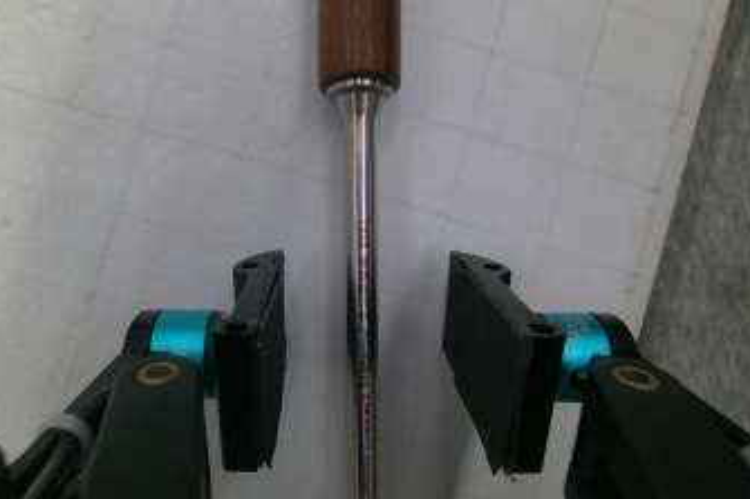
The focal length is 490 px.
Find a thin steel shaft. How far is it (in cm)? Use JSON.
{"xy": [357, 95], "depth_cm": 9.6}
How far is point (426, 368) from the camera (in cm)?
11.2
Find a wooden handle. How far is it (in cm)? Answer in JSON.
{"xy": [345, 45], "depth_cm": 9.7}
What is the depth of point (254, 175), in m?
0.11
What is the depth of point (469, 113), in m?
0.11
